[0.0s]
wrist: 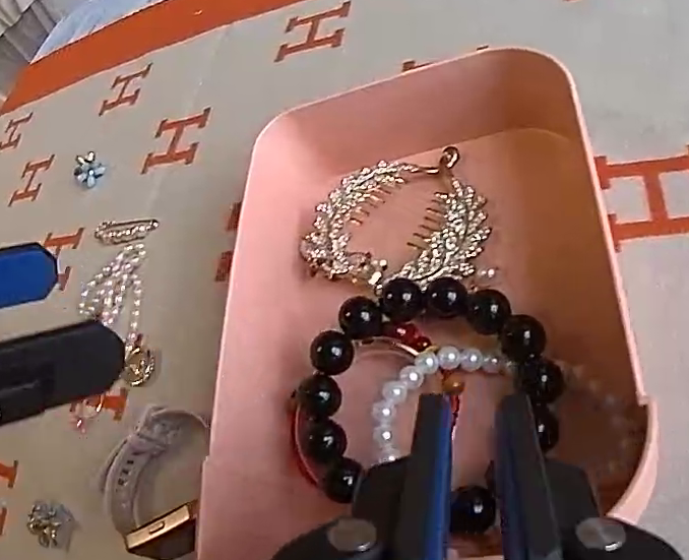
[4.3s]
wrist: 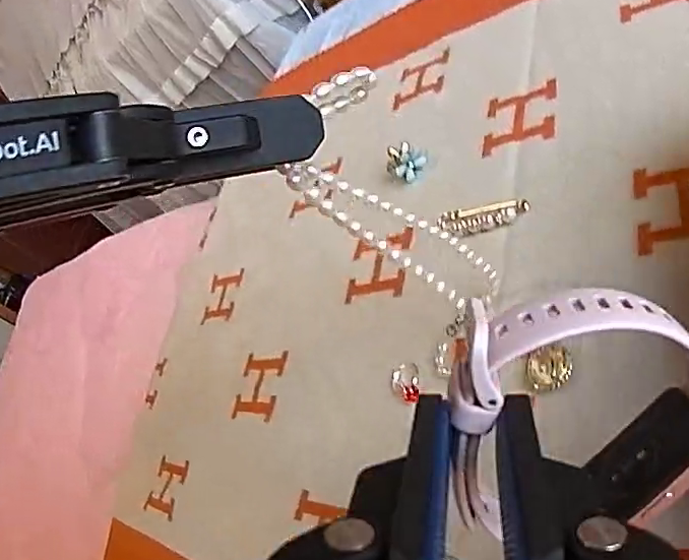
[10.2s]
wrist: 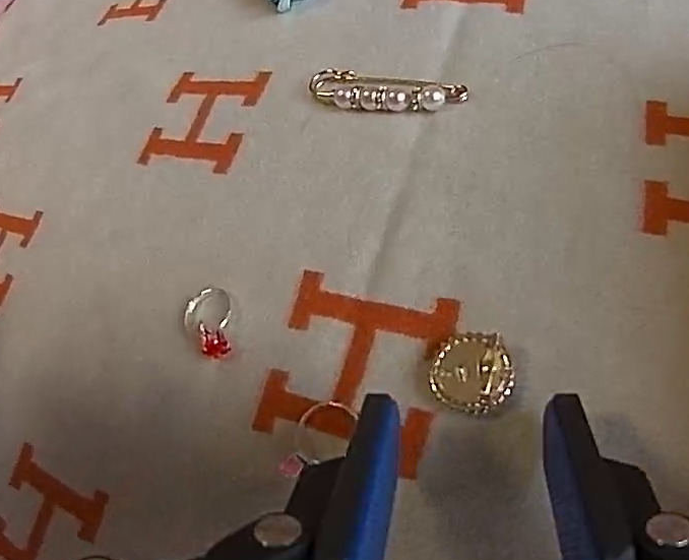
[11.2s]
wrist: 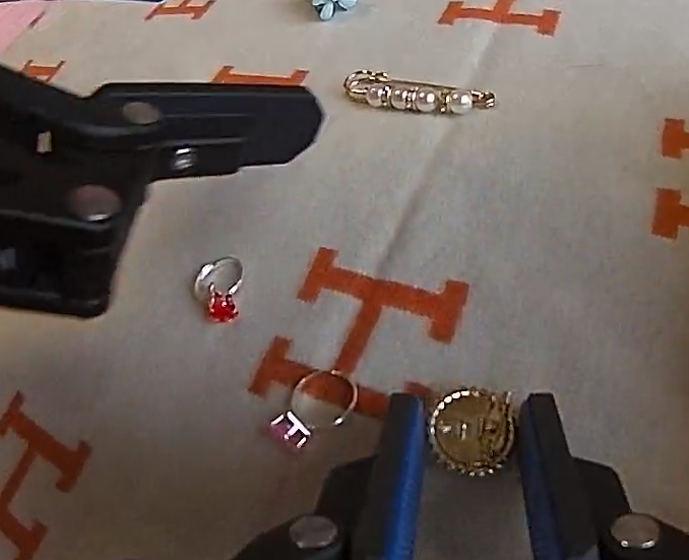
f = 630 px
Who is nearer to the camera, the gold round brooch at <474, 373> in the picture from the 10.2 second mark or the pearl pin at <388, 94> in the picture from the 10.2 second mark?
gold round brooch

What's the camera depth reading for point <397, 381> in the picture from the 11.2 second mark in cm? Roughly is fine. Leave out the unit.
14

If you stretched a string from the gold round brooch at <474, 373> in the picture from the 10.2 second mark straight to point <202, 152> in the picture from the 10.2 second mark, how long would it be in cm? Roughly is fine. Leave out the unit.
12

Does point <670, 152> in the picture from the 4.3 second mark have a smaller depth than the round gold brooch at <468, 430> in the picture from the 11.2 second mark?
no

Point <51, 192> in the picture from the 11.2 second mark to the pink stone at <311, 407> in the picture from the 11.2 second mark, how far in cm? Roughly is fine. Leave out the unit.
8

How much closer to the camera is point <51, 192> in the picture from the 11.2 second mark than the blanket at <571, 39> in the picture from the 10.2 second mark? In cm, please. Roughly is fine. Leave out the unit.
9

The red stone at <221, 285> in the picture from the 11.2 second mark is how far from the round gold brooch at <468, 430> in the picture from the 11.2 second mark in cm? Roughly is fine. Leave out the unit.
9

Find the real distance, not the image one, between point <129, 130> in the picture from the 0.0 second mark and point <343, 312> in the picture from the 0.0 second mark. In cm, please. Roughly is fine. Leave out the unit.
27

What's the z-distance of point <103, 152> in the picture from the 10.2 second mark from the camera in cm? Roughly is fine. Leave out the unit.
23

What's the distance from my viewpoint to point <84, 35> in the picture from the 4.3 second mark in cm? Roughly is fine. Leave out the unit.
160

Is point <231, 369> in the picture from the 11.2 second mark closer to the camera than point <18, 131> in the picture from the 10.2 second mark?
yes

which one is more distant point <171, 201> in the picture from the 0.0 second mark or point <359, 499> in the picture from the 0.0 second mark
point <171, 201> in the picture from the 0.0 second mark

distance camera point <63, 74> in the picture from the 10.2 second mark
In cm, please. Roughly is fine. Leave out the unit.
28

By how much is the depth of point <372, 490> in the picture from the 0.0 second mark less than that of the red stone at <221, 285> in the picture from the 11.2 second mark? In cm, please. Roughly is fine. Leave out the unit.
8

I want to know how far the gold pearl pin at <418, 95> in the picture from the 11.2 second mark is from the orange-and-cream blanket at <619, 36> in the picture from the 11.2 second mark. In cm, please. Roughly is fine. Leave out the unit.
7

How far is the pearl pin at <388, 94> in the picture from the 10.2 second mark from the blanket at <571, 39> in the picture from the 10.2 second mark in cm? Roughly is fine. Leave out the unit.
6

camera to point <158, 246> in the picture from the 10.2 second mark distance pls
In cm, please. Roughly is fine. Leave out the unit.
20

